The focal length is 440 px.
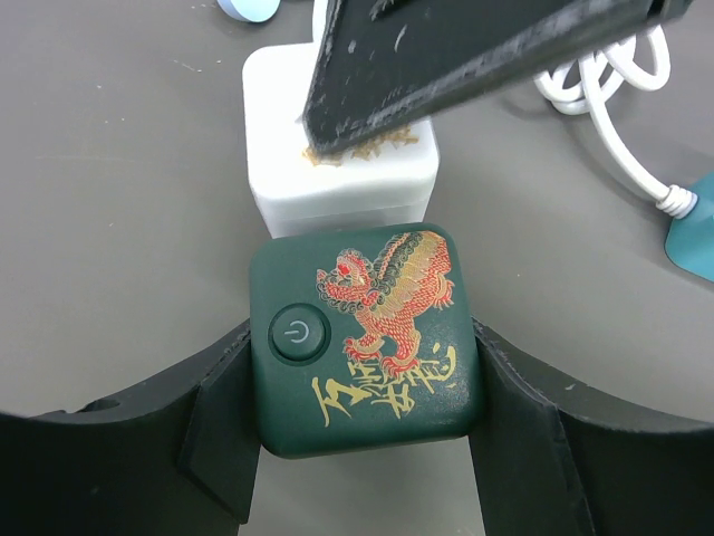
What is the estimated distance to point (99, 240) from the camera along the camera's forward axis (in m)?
0.21

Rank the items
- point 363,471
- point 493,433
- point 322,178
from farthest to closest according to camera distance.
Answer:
point 363,471
point 322,178
point 493,433

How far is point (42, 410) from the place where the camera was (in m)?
0.18

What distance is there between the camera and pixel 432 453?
6.97 inches

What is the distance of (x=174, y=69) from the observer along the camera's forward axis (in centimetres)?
24.9

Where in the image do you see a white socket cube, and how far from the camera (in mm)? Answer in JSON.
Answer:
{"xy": [336, 168], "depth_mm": 125}

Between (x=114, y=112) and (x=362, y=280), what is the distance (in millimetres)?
207

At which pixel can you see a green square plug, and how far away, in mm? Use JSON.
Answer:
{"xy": [368, 303], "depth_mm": 109}

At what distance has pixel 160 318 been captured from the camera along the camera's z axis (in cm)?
19.7

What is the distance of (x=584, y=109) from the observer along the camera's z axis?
9.01 inches

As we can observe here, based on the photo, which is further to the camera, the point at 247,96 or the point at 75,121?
the point at 75,121

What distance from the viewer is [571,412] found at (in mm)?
69

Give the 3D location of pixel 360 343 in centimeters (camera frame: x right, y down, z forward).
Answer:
(0.0, 1.8, 10.6)

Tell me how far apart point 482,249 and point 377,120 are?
12.3cm

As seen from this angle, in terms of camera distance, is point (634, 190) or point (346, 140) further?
point (634, 190)

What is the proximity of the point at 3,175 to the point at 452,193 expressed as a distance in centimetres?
23.2

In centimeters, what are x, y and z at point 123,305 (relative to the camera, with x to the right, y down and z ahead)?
(-11.0, 1.7, 19.9)

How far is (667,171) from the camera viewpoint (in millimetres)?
226

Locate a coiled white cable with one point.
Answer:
[602, 78]

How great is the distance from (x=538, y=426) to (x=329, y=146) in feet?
0.27
